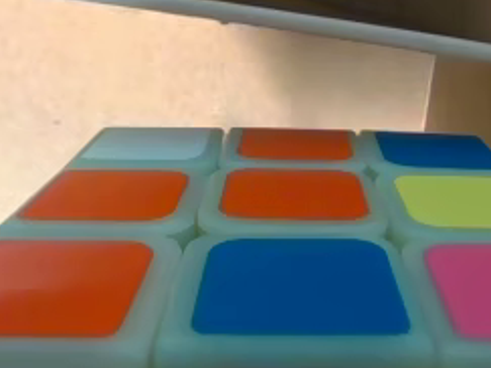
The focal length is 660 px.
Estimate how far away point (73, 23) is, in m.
0.184
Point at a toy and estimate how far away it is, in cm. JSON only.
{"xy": [386, 322], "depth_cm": 5.6}
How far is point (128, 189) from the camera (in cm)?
8.4
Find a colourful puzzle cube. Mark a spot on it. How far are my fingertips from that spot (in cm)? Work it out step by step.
Where the fingertips would meet: pixel (283, 341), depth ≈ 9.5 cm
Colourful puzzle cube: pixel (261, 201), depth ≈ 8.1 cm
Forward = object depth - fingertip depth = 8.1 - 9.5 = -1.4 cm
Right of the fingertips ≈ -0.3 cm
Down from the fingertips ≈ -2.3 cm
Distance = √(forward² + right² + down²) = √((-1.4)² + (-0.3)² + (-2.3)²) = 2.7 cm
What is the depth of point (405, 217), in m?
0.077
